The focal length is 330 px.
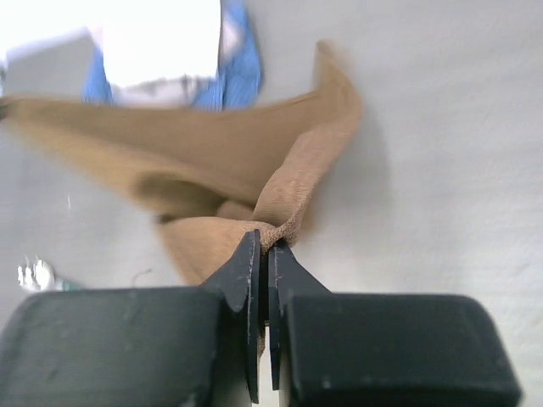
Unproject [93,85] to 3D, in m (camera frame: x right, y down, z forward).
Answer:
(-0.304, -0.201, 0.560)

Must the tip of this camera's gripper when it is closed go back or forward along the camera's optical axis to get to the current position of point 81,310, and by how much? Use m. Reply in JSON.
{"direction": "back", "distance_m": 0.116}

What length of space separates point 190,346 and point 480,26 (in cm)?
51.1

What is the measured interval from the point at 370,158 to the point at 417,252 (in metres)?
0.13

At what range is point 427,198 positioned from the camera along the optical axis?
38.9 centimetres

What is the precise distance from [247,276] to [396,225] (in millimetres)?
339

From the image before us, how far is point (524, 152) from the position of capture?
0.36 metres

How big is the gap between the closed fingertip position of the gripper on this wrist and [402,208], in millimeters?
293

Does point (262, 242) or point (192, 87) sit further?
point (192, 87)

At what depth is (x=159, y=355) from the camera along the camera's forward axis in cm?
3.0

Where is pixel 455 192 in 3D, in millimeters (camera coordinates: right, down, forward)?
(210, -12, 380)

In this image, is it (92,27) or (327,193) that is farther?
(92,27)

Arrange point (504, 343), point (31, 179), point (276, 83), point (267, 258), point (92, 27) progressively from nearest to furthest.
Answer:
point (267, 258) < point (504, 343) < point (276, 83) < point (92, 27) < point (31, 179)

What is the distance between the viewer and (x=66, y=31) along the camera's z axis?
27.10 inches

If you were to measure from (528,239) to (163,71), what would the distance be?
20.08 inches

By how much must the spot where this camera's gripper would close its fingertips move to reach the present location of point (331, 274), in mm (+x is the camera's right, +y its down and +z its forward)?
(75, 70, 261)

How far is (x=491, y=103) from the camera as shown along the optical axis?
1.260ft

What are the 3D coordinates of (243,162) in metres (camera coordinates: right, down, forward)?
(-0.039, -0.053, 0.434)

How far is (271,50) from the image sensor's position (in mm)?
502

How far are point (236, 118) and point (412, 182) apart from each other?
0.801 feet

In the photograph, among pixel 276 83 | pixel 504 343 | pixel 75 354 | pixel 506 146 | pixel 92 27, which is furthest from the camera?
pixel 92 27

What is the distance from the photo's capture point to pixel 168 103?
1.658ft

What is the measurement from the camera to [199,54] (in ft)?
1.52

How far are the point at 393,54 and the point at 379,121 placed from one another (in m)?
0.10

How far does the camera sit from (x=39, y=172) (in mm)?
632

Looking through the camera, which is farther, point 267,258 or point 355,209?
point 355,209

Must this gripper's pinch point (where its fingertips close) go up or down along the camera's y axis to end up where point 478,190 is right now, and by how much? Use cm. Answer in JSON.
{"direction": "up", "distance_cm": 3.2}
